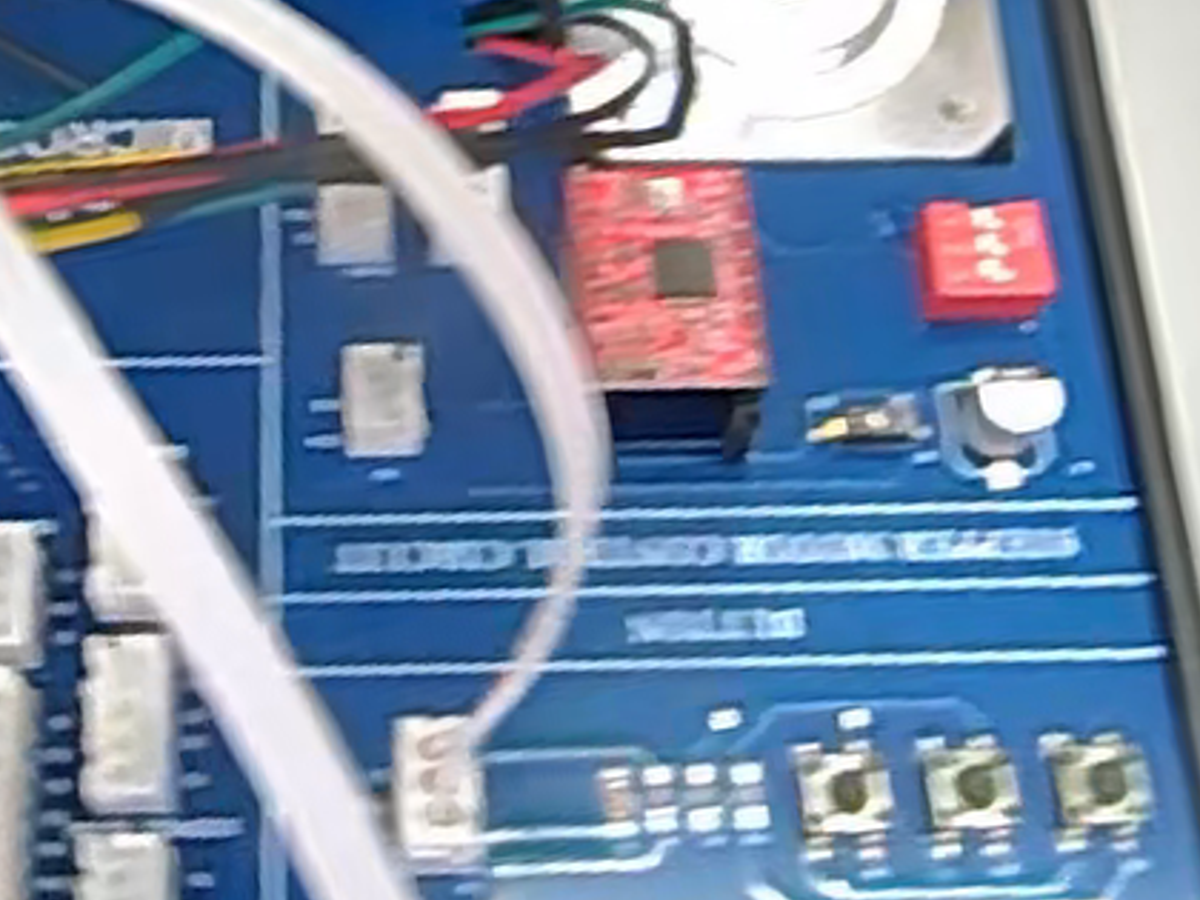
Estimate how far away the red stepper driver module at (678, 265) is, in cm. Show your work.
Opposite edges: (663, 167), (663, 395)
Actual span ≈ 2.0 cm
Apparent span = 395 − 167 = 228 px
Focal length ≈ 1960 px
Depth = focal length × actual span / apparent span = 1960 × 2.0 / 228 = 17.2 cm
